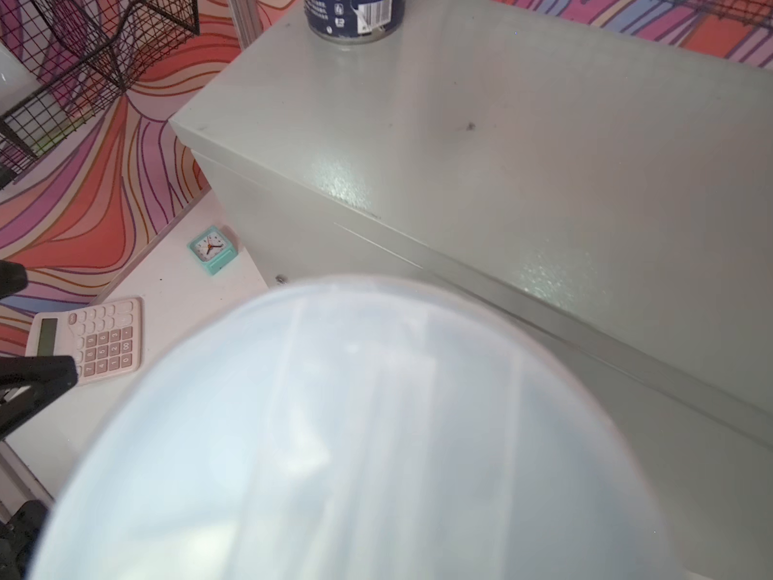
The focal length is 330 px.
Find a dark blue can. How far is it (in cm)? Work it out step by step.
Pixel: (344, 21)
Endpoints: (308, 21), (400, 21)
Span in the image = 400 − 308 = 92 px
Actual span ≈ 6.4 cm
Distance from the camera = focal length × actual span ÷ span in the image = 330 × 6.4 ÷ 92 = 23.0 cm
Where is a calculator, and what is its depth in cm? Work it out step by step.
Pixel: (96, 333)
Endpoints: (80, 309), (92, 381)
Span in the image = √((92 − 80)² + (381 − 309)²) = 73 px
Actual span ≈ 11.6 cm
Distance from the camera = focal length × actual span ÷ span in the image = 330 × 11.6 ÷ 73 = 52.4 cm
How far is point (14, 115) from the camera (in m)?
0.285
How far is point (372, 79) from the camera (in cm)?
21.1
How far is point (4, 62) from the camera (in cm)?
28.5
